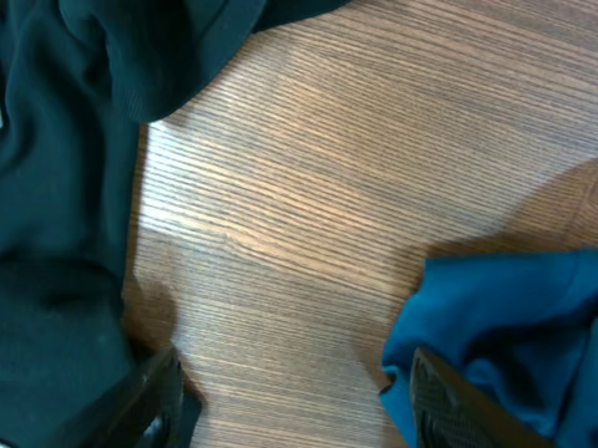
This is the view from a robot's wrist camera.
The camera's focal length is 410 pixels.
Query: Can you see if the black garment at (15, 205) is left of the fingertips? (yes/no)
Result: Yes.
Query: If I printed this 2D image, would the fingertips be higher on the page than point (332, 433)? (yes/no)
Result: Yes.
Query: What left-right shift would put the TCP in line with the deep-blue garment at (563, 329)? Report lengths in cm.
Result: To line the gripper up with the deep-blue garment at (563, 329), it needs to move 13.3 cm to the right.
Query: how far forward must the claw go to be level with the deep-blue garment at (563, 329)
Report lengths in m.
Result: Looking down the gripper's axis, the fingertips are behind the deep-blue garment at (563, 329) by 0.086 m.
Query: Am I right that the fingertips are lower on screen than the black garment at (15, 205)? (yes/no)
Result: Yes.
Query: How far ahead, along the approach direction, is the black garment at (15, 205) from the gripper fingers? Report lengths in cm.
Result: Measured along the approach axis, the fingertips are short of the black garment at (15, 205) by 8.7 cm.
